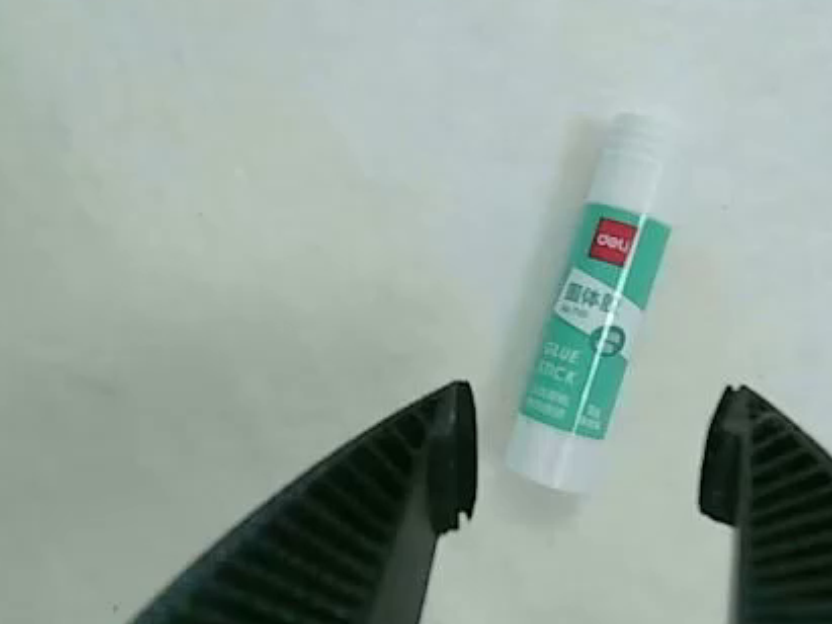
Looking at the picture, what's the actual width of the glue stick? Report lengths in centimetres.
Approx. 2.0 cm.
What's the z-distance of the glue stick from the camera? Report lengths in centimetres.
Approx. 20.3 cm.
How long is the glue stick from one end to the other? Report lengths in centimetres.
Approx. 8.7 cm.
